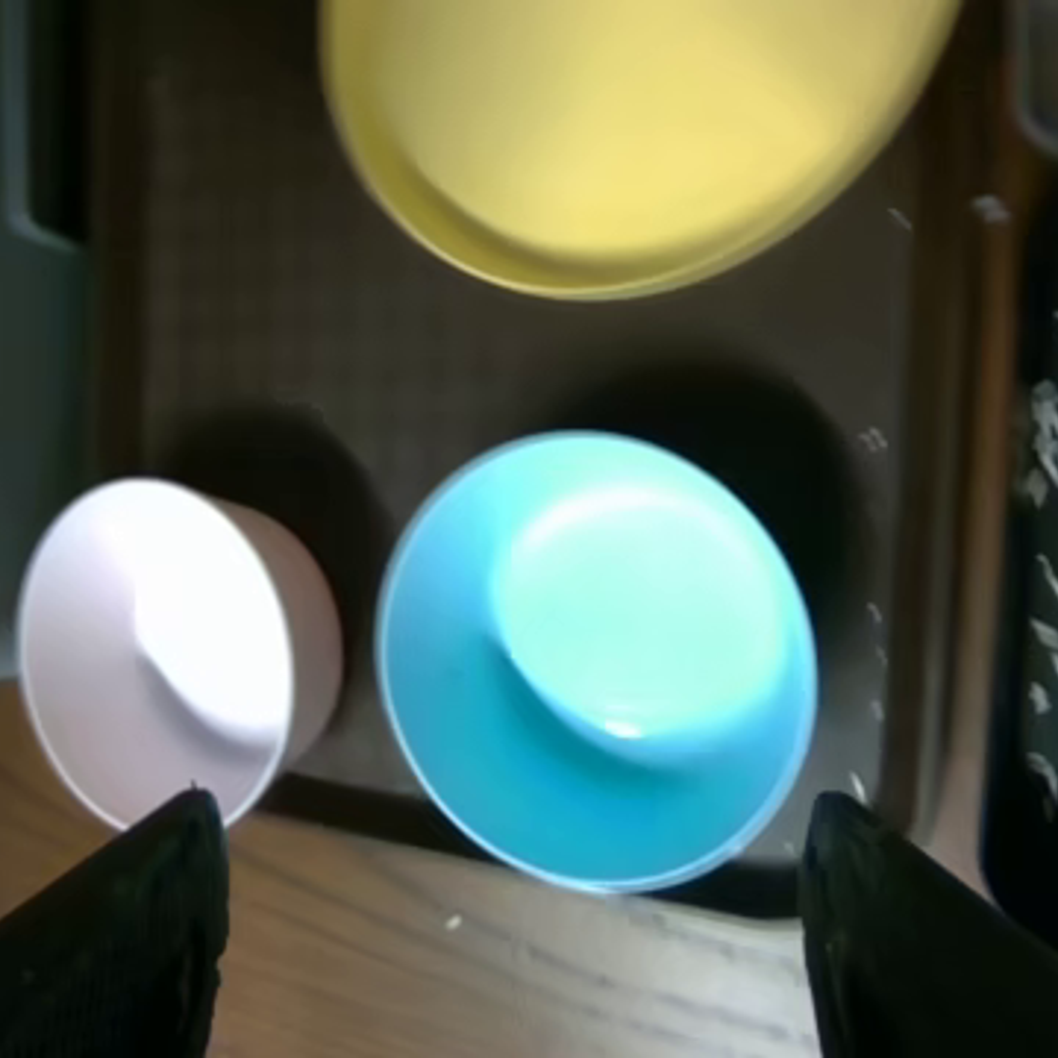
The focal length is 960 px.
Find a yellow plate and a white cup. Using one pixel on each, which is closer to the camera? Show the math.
Yellow plate: at (601, 142), depth ≈ 28.4 cm
White cup: at (180, 627), depth ≈ 35.9 cm
Compare the depths: 28.4 < 35.9
Closer: yellow plate
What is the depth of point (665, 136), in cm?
27.6
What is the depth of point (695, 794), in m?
0.266
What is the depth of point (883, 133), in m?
0.245
